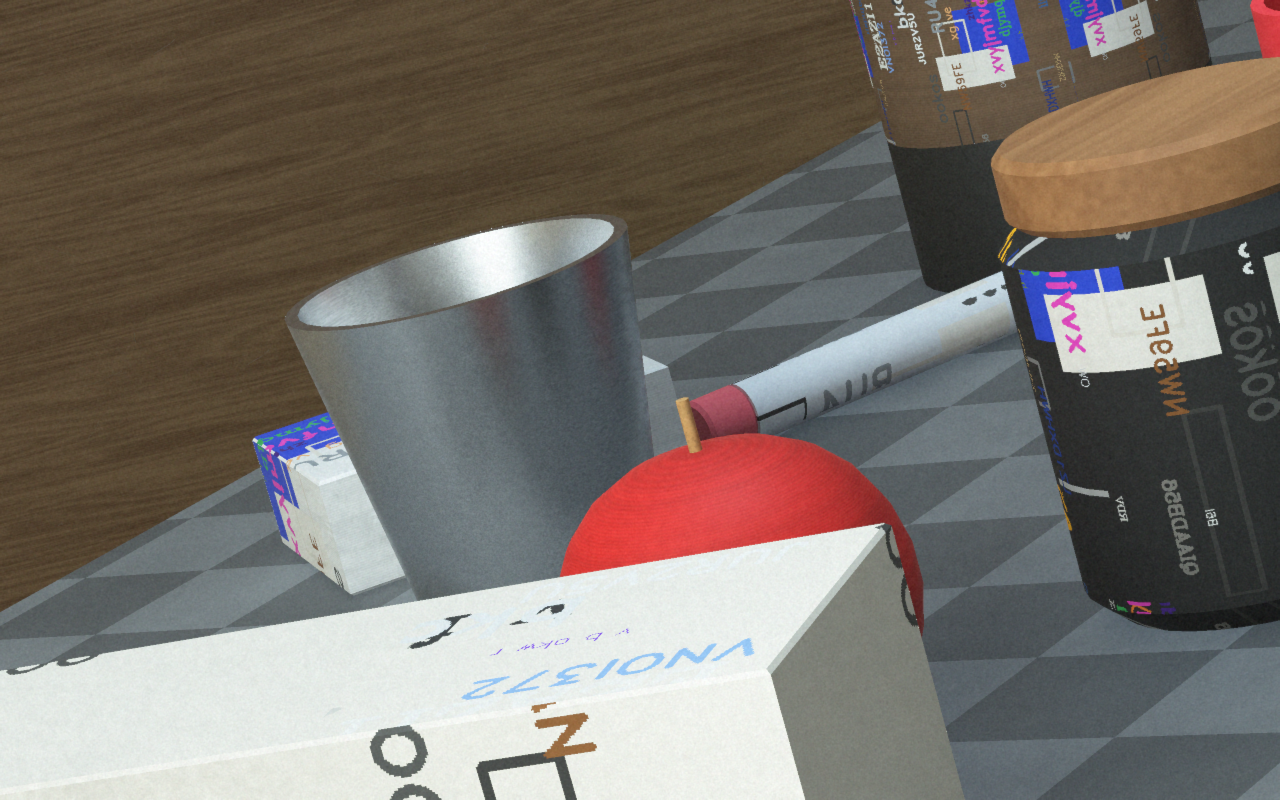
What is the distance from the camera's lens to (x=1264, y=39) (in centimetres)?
104.9

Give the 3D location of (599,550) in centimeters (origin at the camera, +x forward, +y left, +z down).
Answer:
(87.5, 0.7, 2.8)

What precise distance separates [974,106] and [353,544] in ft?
0.71

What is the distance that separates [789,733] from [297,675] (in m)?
0.10

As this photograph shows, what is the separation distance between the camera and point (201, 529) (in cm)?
121.4

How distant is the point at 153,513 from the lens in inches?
155.37

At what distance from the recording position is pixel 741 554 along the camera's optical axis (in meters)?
0.79

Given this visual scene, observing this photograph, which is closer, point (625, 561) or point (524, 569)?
point (625, 561)

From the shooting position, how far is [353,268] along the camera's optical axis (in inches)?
152.65

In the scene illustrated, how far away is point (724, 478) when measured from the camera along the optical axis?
34.32 inches

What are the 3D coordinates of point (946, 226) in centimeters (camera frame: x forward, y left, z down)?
(123.5, -8.0, -4.5)

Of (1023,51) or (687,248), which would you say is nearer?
(1023,51)

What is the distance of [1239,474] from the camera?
35.12 inches

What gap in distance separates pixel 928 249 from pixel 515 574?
25.2cm

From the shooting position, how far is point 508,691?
74.9cm

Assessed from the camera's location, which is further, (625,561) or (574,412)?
(574,412)

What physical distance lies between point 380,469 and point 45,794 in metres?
0.27
